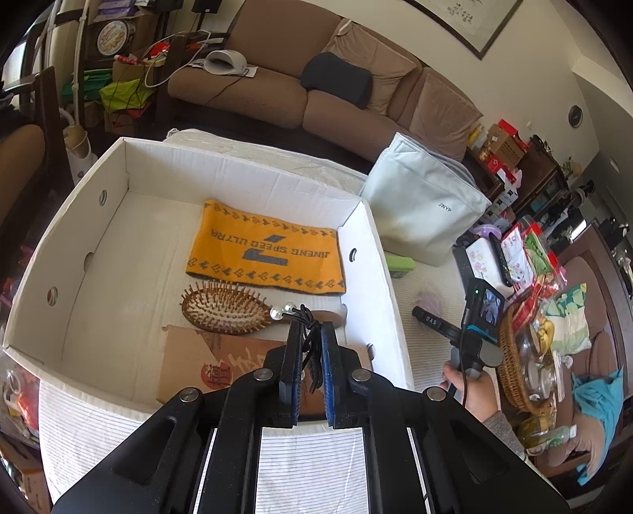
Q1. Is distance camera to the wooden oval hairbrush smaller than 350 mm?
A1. yes

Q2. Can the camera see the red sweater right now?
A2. no

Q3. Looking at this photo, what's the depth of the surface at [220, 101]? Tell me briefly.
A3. Looks like 771 mm.

